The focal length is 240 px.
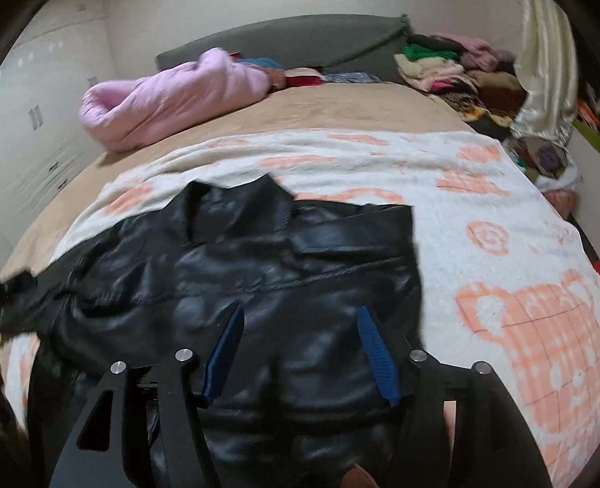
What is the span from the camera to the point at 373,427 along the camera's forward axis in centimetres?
10.4

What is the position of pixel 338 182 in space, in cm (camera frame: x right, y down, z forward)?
(5.6, -8.9, 33.3)

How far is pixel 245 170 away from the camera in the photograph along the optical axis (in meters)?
0.384

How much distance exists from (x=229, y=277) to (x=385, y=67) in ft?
6.009

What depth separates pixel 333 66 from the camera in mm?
1349

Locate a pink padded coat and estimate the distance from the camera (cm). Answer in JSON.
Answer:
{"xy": [168, 100], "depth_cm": 68.2}

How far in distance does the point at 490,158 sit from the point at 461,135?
109mm

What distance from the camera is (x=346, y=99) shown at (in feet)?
2.678

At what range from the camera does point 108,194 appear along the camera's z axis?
410mm

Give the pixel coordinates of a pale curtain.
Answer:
(546, 65)

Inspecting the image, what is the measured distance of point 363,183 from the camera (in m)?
0.324

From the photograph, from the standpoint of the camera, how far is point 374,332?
0.286 ft

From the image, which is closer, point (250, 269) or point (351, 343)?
point (351, 343)

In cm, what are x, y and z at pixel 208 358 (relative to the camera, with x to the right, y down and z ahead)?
(-3.2, 3.9, 7.1)

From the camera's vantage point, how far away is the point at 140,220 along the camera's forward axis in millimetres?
288

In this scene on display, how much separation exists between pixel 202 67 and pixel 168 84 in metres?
0.155

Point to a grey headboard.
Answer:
[295, 38]

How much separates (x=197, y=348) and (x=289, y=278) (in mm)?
109

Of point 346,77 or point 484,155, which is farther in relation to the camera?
point 346,77

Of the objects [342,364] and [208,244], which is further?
[208,244]
